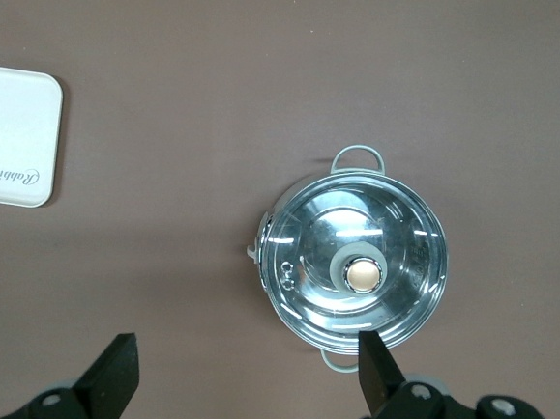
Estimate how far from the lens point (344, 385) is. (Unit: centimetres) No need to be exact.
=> Approximately 64 cm.
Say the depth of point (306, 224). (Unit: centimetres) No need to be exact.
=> It's 58 cm away.
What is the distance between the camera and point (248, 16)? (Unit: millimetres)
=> It's roughly 589 mm from the lens.
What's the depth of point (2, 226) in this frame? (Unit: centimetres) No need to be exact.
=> It's roughly 62 cm from the lens.
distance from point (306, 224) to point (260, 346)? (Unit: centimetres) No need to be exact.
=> Around 23 cm, point to point.
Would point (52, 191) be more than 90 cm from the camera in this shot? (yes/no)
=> No
